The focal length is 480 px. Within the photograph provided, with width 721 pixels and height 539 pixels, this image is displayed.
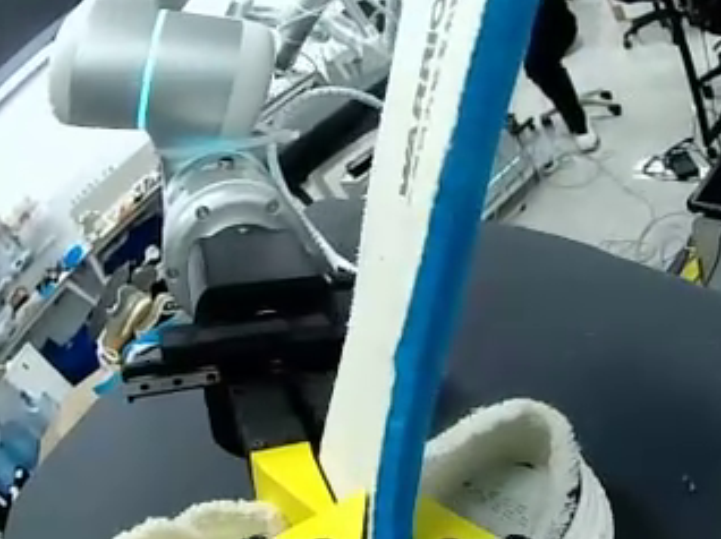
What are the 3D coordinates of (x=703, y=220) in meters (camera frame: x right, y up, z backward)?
(0.686, 0.120, -0.786)

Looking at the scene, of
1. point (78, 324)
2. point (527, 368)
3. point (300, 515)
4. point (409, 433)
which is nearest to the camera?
point (409, 433)

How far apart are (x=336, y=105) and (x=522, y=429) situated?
1272 mm

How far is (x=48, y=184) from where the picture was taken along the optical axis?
371.8 cm

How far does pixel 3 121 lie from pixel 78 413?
3738 millimetres

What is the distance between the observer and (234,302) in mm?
211

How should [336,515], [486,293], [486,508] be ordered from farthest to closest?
[486,293], [486,508], [336,515]

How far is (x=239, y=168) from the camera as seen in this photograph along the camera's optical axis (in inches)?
12.57

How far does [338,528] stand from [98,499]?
41.9 centimetres

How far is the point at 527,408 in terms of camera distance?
0.156 meters

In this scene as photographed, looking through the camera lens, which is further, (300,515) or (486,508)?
(486,508)

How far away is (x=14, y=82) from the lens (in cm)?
336.8

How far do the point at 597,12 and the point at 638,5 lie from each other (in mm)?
852

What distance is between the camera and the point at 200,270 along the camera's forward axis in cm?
22.4

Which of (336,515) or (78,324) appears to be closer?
(336,515)

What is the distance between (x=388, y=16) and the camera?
1.673 meters

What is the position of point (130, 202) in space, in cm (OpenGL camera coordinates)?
(-196.0, 61.0, -374.6)

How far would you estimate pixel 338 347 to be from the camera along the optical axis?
0.671 feet

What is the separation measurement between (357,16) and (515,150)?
86.1 cm

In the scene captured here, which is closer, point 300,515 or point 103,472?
point 300,515

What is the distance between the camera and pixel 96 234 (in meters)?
3.735

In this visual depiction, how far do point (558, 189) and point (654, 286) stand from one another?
5.825ft

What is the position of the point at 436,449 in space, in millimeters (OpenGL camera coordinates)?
(28, -67, -167)
